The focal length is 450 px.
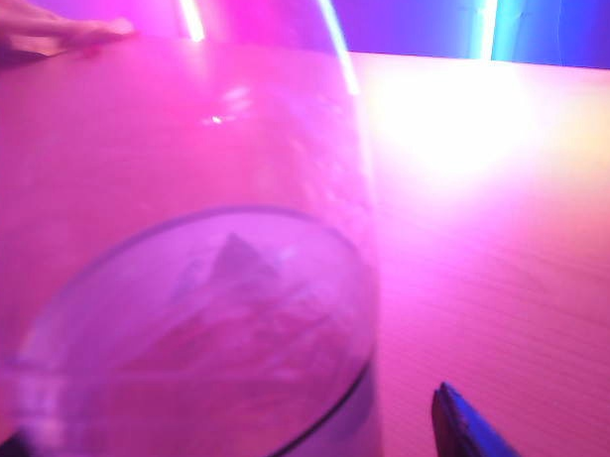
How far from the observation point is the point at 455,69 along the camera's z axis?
55.4cm

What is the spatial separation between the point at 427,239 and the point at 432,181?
7.4 cm

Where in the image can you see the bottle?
(197,315)

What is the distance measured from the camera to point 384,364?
22.2 centimetres

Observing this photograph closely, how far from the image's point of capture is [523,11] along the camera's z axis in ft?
5.01

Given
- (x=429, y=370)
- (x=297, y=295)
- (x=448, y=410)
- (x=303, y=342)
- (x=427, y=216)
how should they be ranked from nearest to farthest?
1. (x=448, y=410)
2. (x=429, y=370)
3. (x=303, y=342)
4. (x=297, y=295)
5. (x=427, y=216)

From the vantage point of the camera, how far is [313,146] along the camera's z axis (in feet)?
1.41

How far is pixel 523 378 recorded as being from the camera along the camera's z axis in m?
0.21

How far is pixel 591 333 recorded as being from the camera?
221mm

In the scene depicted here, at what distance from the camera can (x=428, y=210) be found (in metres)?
0.32

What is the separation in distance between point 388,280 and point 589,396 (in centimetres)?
11.3

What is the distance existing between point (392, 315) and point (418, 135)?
227 mm

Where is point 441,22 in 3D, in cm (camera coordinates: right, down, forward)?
(51.9, -78.3, 170.4)

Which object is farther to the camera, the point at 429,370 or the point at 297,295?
the point at 297,295

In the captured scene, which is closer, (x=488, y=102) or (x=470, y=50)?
(x=488, y=102)

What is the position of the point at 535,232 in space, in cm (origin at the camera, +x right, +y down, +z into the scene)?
(14.7, 0.3, 28.8)

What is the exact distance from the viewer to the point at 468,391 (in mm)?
205

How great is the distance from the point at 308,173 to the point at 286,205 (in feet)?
0.16
